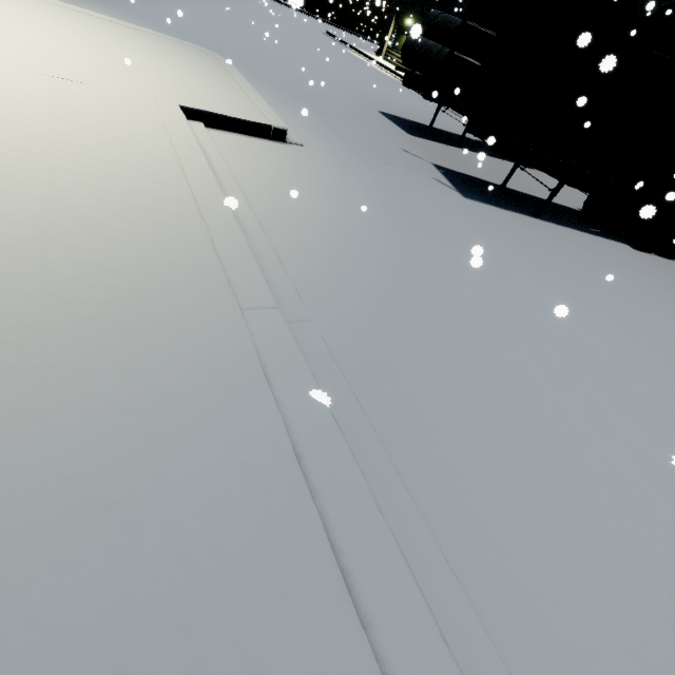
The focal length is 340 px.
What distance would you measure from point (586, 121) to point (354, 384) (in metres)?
9.01

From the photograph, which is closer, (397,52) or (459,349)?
(459,349)

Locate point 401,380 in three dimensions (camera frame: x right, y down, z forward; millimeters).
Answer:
(611, 409, 3234)

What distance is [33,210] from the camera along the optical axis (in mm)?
2811

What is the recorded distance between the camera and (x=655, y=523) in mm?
3027

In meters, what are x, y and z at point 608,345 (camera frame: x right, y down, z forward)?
(4.19, 0.12, 5.22)

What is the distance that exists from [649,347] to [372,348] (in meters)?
5.44

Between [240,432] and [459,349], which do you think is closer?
[240,432]

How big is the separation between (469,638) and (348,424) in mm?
1397

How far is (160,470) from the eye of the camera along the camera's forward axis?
1.79m

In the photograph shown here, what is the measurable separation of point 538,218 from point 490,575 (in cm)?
972

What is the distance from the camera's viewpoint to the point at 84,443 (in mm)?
1770

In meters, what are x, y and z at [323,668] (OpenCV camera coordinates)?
(-0.06, 1.44, 1.47)

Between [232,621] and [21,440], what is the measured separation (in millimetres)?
1353

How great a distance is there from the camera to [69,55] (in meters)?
5.58

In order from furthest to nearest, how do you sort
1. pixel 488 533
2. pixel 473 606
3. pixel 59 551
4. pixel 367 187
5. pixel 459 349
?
pixel 367 187, pixel 459 349, pixel 488 533, pixel 473 606, pixel 59 551

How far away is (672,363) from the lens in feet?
18.3

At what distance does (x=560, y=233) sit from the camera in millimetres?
9000

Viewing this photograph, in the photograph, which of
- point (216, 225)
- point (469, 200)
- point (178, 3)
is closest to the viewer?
point (216, 225)

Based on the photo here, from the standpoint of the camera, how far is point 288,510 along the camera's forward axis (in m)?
1.87

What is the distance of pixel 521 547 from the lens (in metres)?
2.45

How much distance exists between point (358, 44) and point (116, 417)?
40.5 metres

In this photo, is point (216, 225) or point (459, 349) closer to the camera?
point (216, 225)
